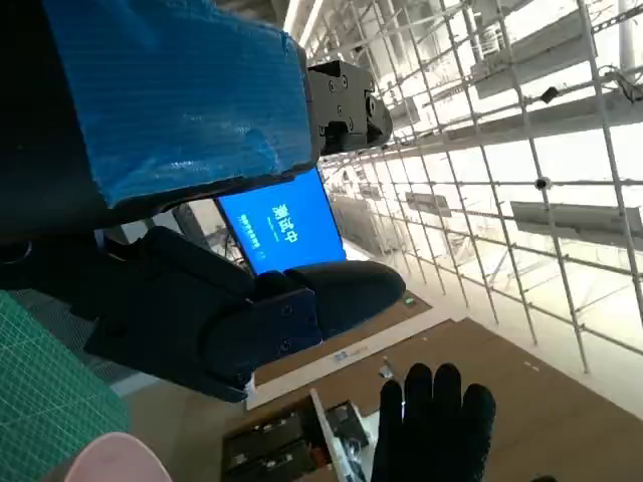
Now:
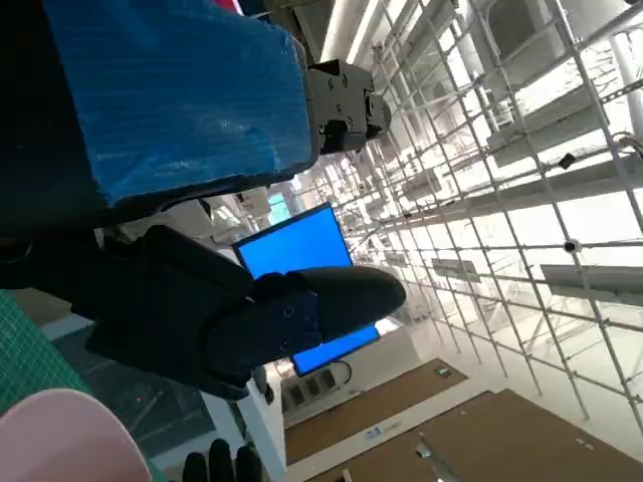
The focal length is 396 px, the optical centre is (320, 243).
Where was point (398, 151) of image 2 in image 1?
[378, 77]
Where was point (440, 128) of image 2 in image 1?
[423, 53]
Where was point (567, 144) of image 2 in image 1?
[551, 76]
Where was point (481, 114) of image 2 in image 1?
[467, 40]
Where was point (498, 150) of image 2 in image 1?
[481, 80]
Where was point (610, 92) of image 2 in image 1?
[603, 21]
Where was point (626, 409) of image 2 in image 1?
[571, 336]
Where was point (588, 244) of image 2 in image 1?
[558, 182]
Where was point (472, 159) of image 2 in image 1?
[454, 89]
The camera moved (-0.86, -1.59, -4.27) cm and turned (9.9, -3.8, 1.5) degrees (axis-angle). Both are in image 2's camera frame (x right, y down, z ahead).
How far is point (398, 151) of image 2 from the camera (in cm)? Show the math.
Same point in image 1: (378, 77)
Lens distortion: small
With the camera's turn undone = (378, 77) rotated by (-9.9, 3.8, -1.5) degrees = (398, 150)
Shift in y = 150 - 151 = -1 px, too small to triangulate
Depth ≈ 463.4 cm
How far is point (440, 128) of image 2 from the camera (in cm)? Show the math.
Same point in image 1: (423, 53)
Lens distortion: small
With the camera's turn undone = (423, 53) rotated by (-9.9, 3.8, -1.5) degrees = (440, 126)
Shift in y = 126 - 128 = -2 px, too small to triangulate
Depth ≈ 388.6 cm
